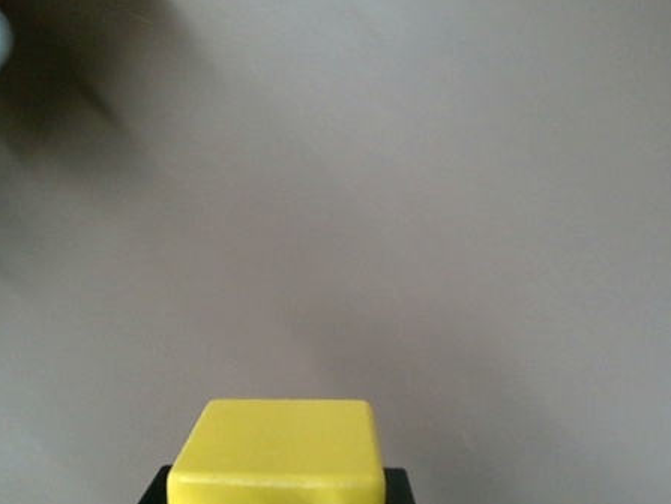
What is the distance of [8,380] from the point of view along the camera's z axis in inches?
19.65

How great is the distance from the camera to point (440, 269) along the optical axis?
0.43 metres

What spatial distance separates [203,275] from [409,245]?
163 millimetres

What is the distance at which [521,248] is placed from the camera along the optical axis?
419mm

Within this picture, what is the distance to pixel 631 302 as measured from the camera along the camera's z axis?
0.41m

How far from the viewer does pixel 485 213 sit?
0.42 m

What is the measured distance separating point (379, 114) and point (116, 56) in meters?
0.21

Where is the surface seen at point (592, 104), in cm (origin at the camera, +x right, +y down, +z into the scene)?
(17.4, -10.0, 40.1)

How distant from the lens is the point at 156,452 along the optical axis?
484 millimetres

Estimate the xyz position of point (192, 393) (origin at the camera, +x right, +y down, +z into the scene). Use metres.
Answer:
(-0.118, 0.118, 0.472)

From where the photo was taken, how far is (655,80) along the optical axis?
1.292 ft

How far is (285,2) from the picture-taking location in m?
0.43

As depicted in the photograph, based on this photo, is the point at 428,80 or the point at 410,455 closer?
the point at 428,80

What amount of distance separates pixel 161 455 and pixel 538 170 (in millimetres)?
378

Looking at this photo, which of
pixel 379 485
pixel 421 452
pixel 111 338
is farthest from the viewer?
pixel 111 338

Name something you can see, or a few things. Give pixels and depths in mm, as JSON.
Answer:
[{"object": "yellow block", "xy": [276, 503], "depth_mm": 138}]

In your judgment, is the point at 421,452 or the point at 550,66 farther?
the point at 421,452

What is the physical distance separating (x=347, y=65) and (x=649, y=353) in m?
0.30
